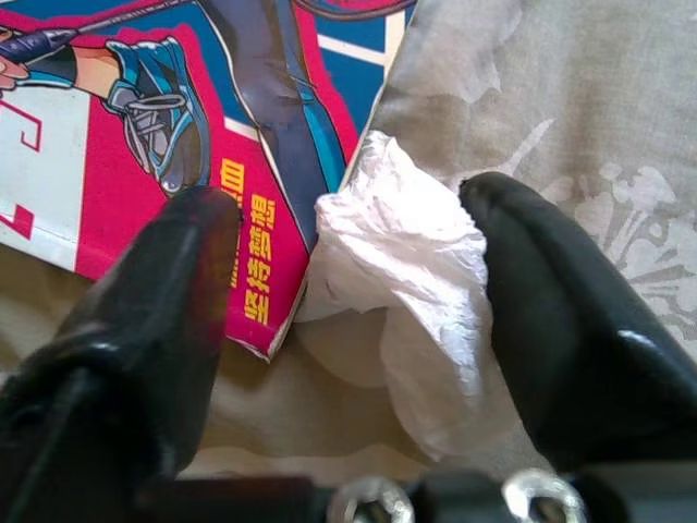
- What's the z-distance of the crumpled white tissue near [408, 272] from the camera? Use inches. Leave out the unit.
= 3.1
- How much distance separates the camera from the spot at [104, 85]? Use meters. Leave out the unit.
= 0.113
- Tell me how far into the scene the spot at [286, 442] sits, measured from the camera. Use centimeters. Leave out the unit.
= 10.7
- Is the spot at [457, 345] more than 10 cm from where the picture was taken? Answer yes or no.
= No
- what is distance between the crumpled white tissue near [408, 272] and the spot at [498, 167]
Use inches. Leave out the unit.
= 2.0
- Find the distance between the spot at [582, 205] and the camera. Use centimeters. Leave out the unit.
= 10.6
